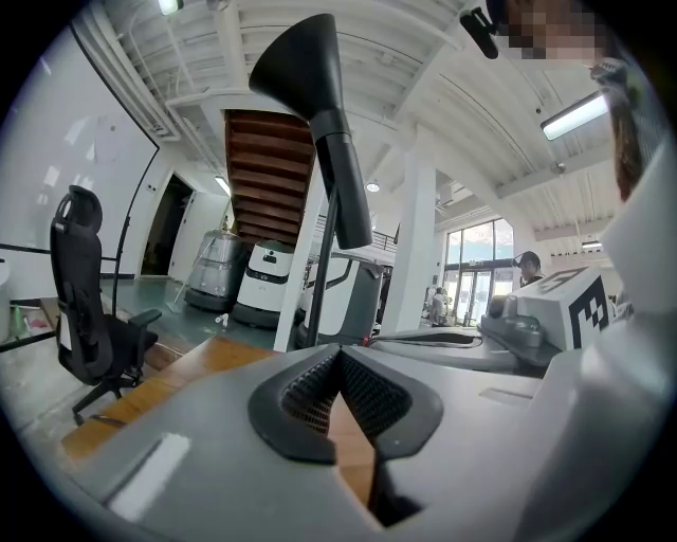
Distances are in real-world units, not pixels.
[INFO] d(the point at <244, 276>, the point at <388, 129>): 233 centimetres
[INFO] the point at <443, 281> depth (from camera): 702 centimetres
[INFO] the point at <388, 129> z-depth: 130 centimetres
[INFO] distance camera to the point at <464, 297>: 569 centimetres
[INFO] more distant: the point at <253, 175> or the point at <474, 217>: the point at <474, 217>
